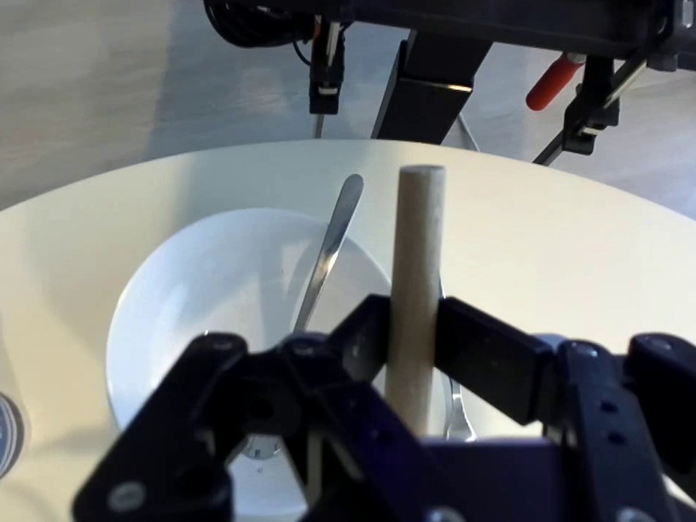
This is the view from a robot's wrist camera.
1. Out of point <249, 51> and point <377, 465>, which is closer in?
Point <377, 465>
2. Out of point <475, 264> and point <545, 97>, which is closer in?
Point <475, 264>
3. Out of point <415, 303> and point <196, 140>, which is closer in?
Point <415, 303>
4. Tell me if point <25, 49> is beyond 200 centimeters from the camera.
No
